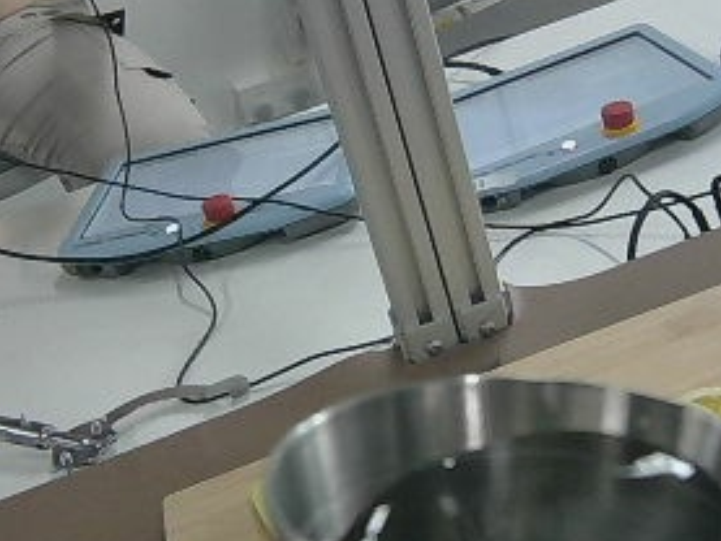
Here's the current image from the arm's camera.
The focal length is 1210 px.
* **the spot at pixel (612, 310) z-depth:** 68.4 centimetres
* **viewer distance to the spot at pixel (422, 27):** 61.0 centimetres
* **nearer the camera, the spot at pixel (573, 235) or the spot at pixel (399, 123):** the spot at pixel (399, 123)
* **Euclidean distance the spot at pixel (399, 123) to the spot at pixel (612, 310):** 16.8 centimetres
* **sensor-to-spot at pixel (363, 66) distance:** 61.2 centimetres
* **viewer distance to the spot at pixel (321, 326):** 97.1 centimetres
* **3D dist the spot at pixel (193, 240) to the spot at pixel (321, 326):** 19.2 centimetres
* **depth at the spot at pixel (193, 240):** 110.3 centimetres
